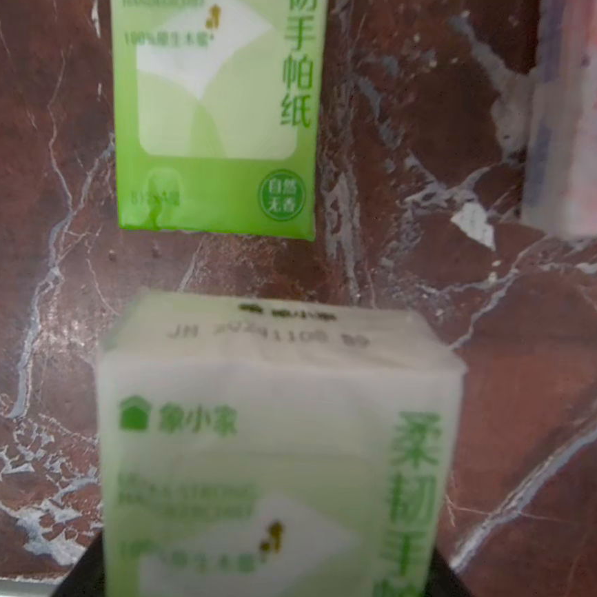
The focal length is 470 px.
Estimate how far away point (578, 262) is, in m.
0.148
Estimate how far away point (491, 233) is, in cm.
14.7
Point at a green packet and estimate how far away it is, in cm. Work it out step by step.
Location: (278, 478)
Edge pixels: (102, 483), (446, 483)
Span in pixels = 446 - 102 = 344 px
Actual span ≈ 4.9 cm
Depth = focal length * actual span / span in pixels = 470 * 4.9 / 344 = 6.7 cm
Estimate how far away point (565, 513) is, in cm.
16.9
